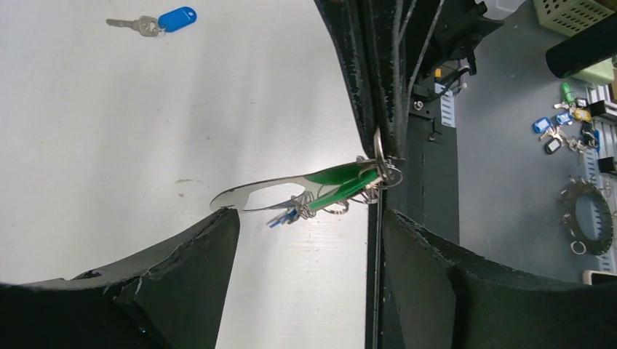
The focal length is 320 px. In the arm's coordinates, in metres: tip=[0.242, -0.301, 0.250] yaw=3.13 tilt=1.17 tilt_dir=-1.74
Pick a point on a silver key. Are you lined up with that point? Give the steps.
Silver key: pixel (144, 25)
Going straight down, the gripper lands at: (241, 242)
Error right in the image: about -0.130 m
Error up in the image: about 0.247 m
Image right, in the arm's axes = (cos(yaw), sin(yaw)) = (cos(3.13), sin(3.13)) = (-1.000, 0.012)
Image up, in the arm's axes = (-sin(yaw), cos(yaw)) = (-0.012, -1.000)
Move = error right * image right + error up * image up = -0.130 * (-1.000, 0.012) + 0.247 * (-0.012, -1.000) = (0.127, -0.249) m
New position = tip + move = (0.242, -0.301) + (0.127, -0.249) = (0.369, -0.550) m
Length of the move = sqrt(0.127^2 + (-0.249)^2) = 0.280 m
Lined up (within 0.02 m)? 0.280 >= 0.02, so no
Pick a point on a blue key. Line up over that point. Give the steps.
Blue key: pixel (180, 17)
Going straight down, the gripper lands at: (241, 242)
Error right in the image: about -0.092 m
Error up in the image: about 0.264 m
Image right, in the arm's axes = (cos(yaw), sin(yaw)) = (cos(3.13), sin(3.13)) = (-1.000, 0.012)
Image up, in the arm's axes = (-sin(yaw), cos(yaw)) = (-0.012, -1.000)
Move = error right * image right + error up * image up = -0.092 * (-1.000, 0.012) + 0.264 * (-0.012, -1.000) = (0.089, -0.265) m
New position = tip + move = (0.242, -0.301) + (0.089, -0.265) = (0.331, -0.566) m
Length of the move = sqrt(0.089^2 + (-0.265)^2) = 0.280 m
Lined up before the move (within 0.02 m)? 0.280 >= 0.02, so no
